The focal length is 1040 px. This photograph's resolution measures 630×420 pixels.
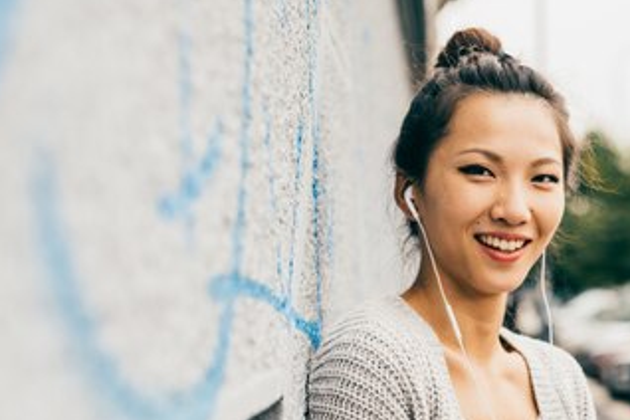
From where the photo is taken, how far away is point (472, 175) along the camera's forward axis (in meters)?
1.96

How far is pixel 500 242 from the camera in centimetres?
195

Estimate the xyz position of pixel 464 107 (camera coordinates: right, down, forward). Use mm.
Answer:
(287, -196, 1993)

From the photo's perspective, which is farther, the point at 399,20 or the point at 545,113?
the point at 399,20

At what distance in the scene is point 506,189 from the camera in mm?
1941

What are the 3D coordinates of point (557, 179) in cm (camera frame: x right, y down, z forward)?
(48, -6, 205)

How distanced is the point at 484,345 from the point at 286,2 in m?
0.91

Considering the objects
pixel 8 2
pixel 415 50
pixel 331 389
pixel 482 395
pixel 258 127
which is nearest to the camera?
pixel 8 2

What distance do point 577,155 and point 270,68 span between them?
1.21 metres

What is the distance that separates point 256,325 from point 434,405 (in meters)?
0.61

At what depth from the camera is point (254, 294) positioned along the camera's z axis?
1133mm

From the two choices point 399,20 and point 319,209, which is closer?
point 319,209

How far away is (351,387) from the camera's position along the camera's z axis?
1.60m

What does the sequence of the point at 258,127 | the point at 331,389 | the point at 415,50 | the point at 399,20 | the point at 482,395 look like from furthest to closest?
the point at 399,20 > the point at 415,50 > the point at 482,395 > the point at 331,389 > the point at 258,127

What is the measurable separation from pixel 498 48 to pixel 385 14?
241 centimetres

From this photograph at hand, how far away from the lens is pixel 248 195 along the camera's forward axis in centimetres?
110

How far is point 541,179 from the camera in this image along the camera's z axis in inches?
79.4

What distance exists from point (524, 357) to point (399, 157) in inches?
19.4

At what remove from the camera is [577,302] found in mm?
27562

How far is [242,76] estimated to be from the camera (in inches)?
42.4

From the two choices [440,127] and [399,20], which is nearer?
[440,127]

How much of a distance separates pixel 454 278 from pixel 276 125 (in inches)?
30.7

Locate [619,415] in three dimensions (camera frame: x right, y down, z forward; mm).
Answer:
(4196, 2834, 14050)
